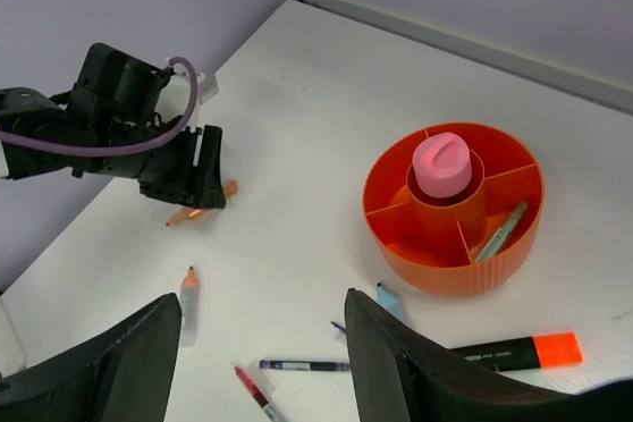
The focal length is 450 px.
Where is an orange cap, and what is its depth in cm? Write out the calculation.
Location: (559, 349)
Endpoints: (556, 333), (560, 366)
Apparent span = sqrt((560 - 556)^2 + (366 - 333)^2) = 33 px
Actual span ≈ 2.7 cm
Distance from the camera = focal length * actual span / apparent span = 450 * 2.7 / 33 = 36.8 cm
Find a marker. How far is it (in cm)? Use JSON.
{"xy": [277, 418], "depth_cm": 44.8}
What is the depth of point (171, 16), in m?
0.67
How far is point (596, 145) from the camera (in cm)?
44.6
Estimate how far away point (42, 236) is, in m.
0.74
